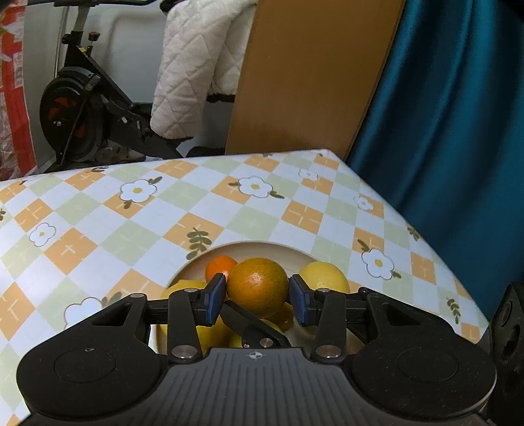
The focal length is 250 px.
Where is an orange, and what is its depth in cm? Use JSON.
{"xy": [257, 283], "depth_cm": 14.2}
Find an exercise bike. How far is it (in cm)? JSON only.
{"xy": [84, 108], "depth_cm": 80.3}
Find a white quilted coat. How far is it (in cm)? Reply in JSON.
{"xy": [206, 34], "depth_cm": 51.2}
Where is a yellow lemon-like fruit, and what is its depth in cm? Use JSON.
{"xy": [317, 274], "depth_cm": 20.8}
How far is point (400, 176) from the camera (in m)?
0.531
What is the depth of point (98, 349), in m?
0.053
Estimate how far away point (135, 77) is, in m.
0.991
